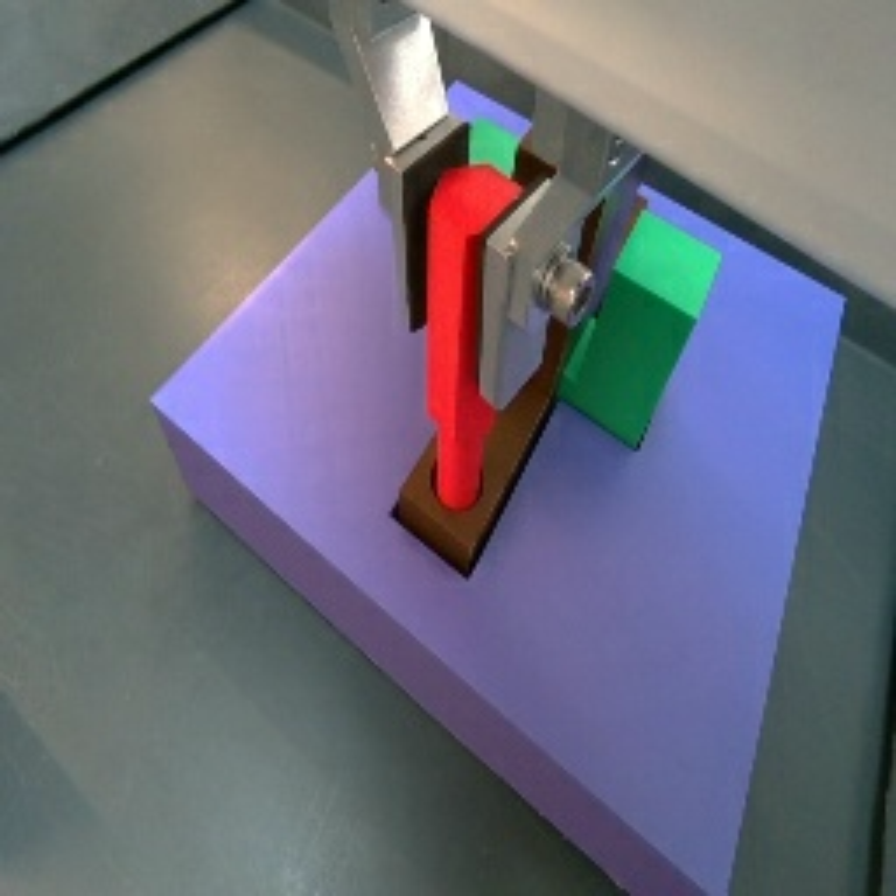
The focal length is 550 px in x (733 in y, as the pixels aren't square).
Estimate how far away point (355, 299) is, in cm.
24.2
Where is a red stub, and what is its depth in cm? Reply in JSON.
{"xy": [463, 204], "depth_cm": 12.5}
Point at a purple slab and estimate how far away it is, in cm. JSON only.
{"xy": [607, 652], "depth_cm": 18.1}
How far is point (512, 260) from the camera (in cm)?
11.5
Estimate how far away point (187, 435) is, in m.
0.206
